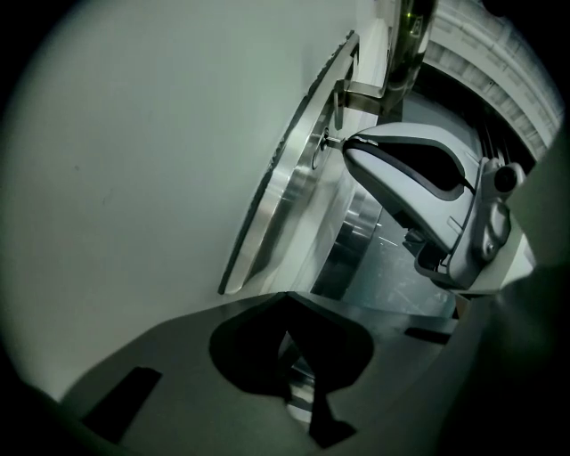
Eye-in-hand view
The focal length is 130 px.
<question>Say how far the point at (215,245) is from the point at (225,148).
[1] 0.046 meters
[2] 0.074 meters</question>
<answer>1</answer>
<question>Say how far the point at (313,171) is from the point at (337,265).
[1] 0.480 meters
[2] 3.336 meters
[3] 1.748 meters
[4] 0.917 meters</question>
<answer>1</answer>
<question>Say how far the point at (293,239) is from the point at (399,215).
[1] 0.171 meters
[2] 0.067 meters
[3] 0.107 meters
[4] 0.042 meters</question>
<answer>3</answer>
<question>At what distance from the camera does the point at (399,215) appear?
[1] 0.074 meters
[2] 0.036 meters</question>
<answer>1</answer>
<question>hey which is further back, the point at (293,239) or the point at (212,221)
[1] the point at (212,221)
[2] the point at (293,239)</question>
<answer>2</answer>
<question>Guess how far the point at (215,245) is from the lens.
[1] 0.031 meters
[2] 0.015 meters
[3] 0.132 meters
[4] 0.064 meters</question>
<answer>4</answer>
